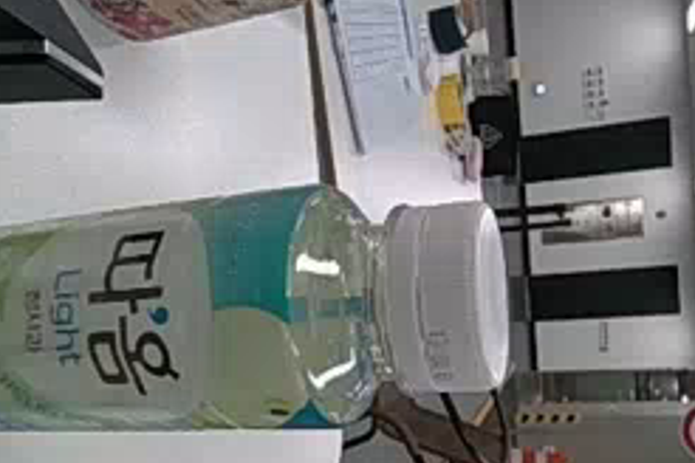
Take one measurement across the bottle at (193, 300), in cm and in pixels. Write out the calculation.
Actual size ≈ 5.0 cm
Endpoints: (192, 200), (195, 426)
Size in pixels = √((195 − 192)² + (426 − 200)²) = 226 px
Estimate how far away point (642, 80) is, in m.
8.379
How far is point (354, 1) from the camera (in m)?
0.891
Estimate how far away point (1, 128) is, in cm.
23.0
